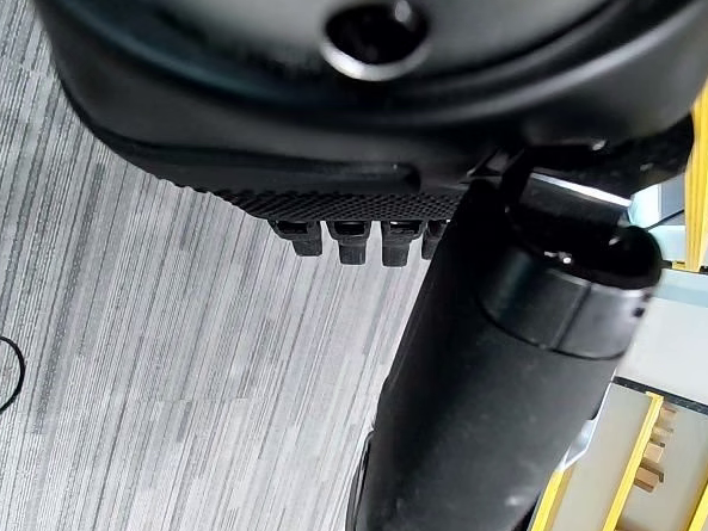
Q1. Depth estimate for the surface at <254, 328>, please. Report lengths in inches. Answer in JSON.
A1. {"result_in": 33.0}

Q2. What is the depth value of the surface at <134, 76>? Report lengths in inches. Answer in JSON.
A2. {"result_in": 2.0}

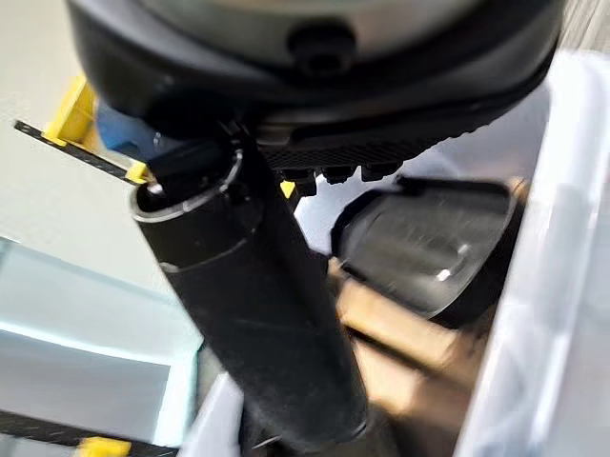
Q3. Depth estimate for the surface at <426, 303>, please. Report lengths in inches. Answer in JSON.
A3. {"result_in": 11.3}

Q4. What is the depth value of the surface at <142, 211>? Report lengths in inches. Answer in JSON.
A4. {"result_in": 2.4}

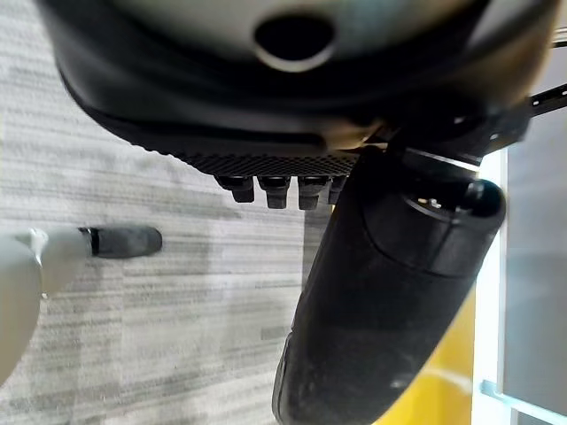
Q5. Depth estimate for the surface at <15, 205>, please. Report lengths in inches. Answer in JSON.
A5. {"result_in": 17.5}

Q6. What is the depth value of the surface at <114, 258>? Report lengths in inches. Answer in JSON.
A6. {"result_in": 19.3}

